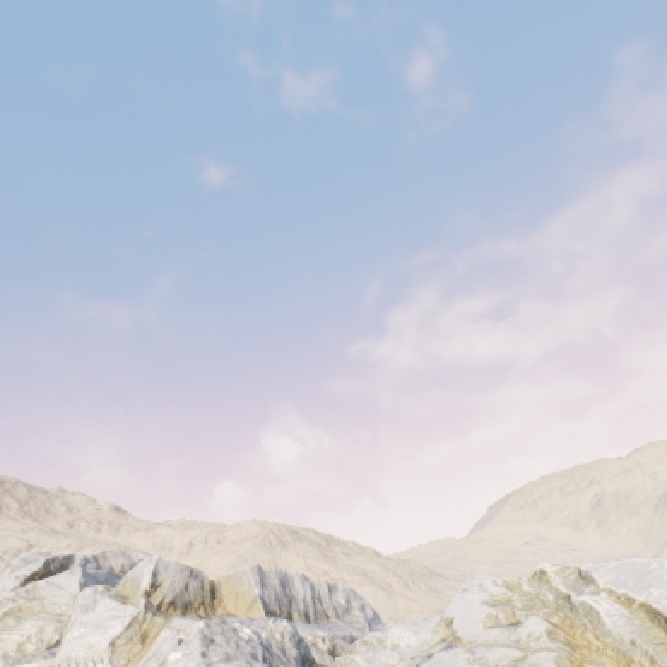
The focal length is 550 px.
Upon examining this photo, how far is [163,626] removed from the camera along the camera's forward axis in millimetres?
30855

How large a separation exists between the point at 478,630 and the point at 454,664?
5196mm

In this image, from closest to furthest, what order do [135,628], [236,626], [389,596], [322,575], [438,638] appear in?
[438,638]
[236,626]
[135,628]
[389,596]
[322,575]

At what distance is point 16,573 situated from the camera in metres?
41.2

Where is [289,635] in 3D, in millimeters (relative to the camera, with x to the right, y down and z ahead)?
(-2370, 16744, 29640)

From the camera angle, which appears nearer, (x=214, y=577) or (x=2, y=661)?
(x=2, y=661)

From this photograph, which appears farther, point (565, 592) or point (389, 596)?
point (389, 596)

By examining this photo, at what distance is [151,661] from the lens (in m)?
28.9

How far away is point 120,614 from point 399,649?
17.3 m

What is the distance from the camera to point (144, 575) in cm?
3381

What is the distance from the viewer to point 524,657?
1784cm

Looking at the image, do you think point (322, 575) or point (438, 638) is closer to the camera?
point (438, 638)

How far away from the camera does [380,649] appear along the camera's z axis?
1022 inches

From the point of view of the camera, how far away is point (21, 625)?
1388 inches

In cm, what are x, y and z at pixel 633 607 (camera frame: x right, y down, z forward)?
(974, 893, 1723)

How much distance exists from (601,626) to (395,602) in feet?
186

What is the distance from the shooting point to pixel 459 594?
27.0m

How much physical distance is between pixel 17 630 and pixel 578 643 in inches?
1351

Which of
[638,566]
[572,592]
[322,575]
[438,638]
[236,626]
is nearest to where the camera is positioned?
[638,566]

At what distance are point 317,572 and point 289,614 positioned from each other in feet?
145

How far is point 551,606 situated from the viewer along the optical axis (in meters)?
21.2

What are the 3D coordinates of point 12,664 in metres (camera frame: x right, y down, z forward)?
(-18.57, 19.30, 31.38)

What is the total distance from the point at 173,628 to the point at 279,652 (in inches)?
258
